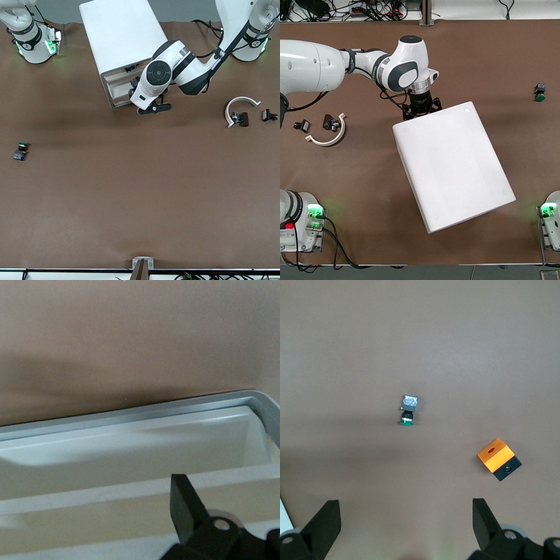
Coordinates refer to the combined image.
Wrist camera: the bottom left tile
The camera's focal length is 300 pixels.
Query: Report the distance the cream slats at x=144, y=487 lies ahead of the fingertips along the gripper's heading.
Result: 4.2 cm along the approach axis.
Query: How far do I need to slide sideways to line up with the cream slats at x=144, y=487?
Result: 4.0 cm to the right or so.
